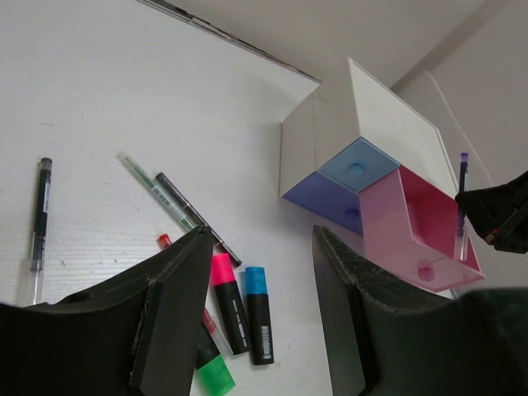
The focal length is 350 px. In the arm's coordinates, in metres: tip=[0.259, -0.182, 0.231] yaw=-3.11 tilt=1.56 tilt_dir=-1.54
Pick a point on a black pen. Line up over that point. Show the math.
Black pen: pixel (44, 185)
Going straight down, the gripper lands at: (111, 347)
Error right in the image ~ -0.096 m
Error up in the image ~ 0.120 m
Image right, in the arm's axes = (cos(yaw), sin(yaw)) = (cos(-3.11), sin(-3.11)) = (-1.000, -0.032)
Image up, in the arm's axes = (-sin(yaw), cos(yaw)) = (0.032, -1.000)
Move = error right * image right + error up * image up = -0.096 * (-1.000, -0.032) + 0.120 * (0.032, -1.000) = (0.100, -0.117) m
Goal = tip + move = (0.259, -0.182) + (0.100, -0.117) = (0.359, -0.299) m
Distance to move = sqrt(0.100**2 + (-0.117)**2) = 0.154 m
Lined up already (within 0.02 m)? 0.154 >= 0.02, so no
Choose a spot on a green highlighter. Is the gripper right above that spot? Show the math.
Green highlighter: pixel (216, 378)
Going straight down, the gripper lands at: (111, 347)
Error right in the image ~ 0.097 m
Error up in the image ~ -0.014 m
Image right, in the arm's axes = (cos(yaw), sin(yaw)) = (cos(-3.11), sin(-3.11)) = (-1.000, -0.032)
Image up, in the arm's axes = (-sin(yaw), cos(yaw)) = (0.032, -1.000)
Move = error right * image right + error up * image up = 0.097 * (-1.000, -0.032) + (-0.014) * (0.032, -1.000) = (-0.097, 0.011) m
Goal = tip + move = (0.259, -0.182) + (-0.097, 0.011) = (0.162, -0.171) m
Distance to move = sqrt((-0.097)**2 + 0.011**2) = 0.098 m
Lined up (within 0.02 m)? 0.098 >= 0.02, so no
